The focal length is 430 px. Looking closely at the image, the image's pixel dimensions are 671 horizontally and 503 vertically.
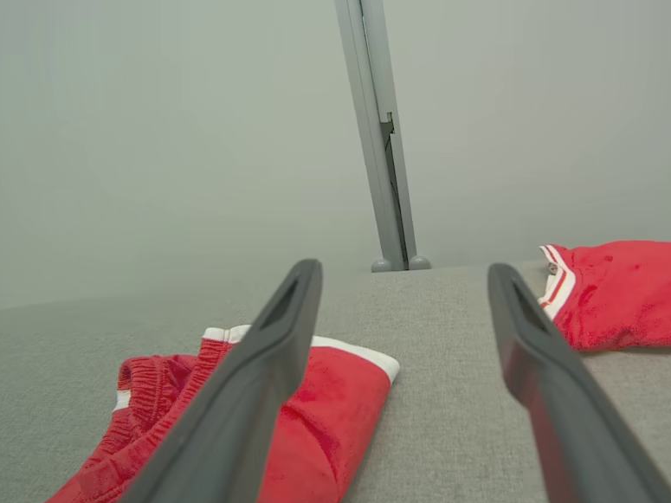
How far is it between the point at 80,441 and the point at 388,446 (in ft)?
0.721

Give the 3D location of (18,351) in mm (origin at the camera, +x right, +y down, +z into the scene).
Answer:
(-326, 104, 492)

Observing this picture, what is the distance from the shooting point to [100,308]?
563mm

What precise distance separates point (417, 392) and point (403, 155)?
1.619ft

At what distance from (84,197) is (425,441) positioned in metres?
0.862

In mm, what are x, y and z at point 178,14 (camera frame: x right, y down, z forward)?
(-239, -369, 699)

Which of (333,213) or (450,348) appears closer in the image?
(450,348)

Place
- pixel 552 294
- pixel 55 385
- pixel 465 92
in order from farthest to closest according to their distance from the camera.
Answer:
pixel 465 92 > pixel 55 385 > pixel 552 294

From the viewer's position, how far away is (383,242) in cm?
77.6

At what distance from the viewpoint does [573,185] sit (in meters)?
0.643

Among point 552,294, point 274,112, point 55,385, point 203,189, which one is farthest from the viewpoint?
point 203,189

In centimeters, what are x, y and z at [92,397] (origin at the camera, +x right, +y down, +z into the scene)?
(-19.0, 11.6, 36.8)

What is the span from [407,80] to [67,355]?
554mm

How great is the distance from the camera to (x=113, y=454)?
0.735 feet

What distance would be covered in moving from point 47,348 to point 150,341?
0.412 ft

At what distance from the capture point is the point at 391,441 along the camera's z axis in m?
0.253

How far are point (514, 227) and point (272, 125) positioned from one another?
0.446 meters

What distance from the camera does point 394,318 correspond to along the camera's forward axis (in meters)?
0.379

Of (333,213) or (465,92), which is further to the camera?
(333,213)

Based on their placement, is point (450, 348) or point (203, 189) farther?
point (203, 189)

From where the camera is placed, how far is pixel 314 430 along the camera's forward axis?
23.3 cm

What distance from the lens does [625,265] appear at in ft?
1.050

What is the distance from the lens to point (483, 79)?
616 millimetres
